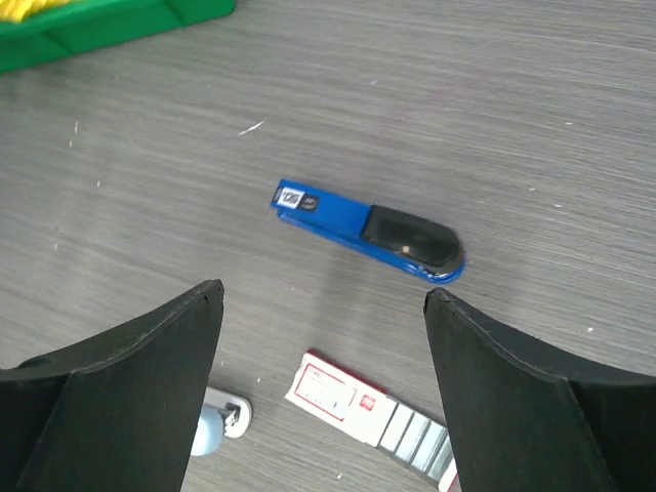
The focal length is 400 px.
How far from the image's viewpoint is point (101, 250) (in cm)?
36.9

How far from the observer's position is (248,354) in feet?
1.075

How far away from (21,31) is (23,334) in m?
0.273

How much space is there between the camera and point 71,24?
1.157 feet

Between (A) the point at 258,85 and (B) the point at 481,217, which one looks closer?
(B) the point at 481,217

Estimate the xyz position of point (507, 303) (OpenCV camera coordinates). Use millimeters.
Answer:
(131, 43, 293)

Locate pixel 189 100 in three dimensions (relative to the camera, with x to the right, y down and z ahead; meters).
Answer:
(-0.130, -0.134, 0.371)

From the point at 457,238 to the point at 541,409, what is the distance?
18.3 cm

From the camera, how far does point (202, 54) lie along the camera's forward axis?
1.229 ft

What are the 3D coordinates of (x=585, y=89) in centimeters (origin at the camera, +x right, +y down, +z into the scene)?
(19.5, -11.9, 30.2)

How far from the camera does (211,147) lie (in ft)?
1.180

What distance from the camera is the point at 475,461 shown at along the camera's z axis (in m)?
0.100

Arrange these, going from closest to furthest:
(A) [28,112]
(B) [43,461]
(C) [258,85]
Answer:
(B) [43,461], (C) [258,85], (A) [28,112]

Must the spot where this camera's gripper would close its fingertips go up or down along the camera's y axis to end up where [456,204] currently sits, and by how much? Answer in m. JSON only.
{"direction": "up", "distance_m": 0.050}

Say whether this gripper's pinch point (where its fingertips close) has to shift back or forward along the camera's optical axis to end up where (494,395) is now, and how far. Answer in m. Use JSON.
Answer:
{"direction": "back", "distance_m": 0.060}

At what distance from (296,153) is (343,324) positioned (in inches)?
5.84

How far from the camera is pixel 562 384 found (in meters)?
0.064

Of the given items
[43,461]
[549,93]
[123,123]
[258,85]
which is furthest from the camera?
[123,123]

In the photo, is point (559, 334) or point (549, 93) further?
point (549, 93)

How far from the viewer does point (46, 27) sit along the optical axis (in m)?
0.346

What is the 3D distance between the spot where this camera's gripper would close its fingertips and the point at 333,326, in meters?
0.173

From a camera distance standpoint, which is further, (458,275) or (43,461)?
(458,275)

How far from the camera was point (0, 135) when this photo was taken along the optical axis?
0.412m

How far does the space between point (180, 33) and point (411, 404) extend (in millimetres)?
391

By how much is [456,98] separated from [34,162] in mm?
407

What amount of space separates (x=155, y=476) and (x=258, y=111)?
313 mm

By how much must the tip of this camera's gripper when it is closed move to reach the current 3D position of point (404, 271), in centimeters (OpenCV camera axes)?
(6.1, 0.2, 16.1)
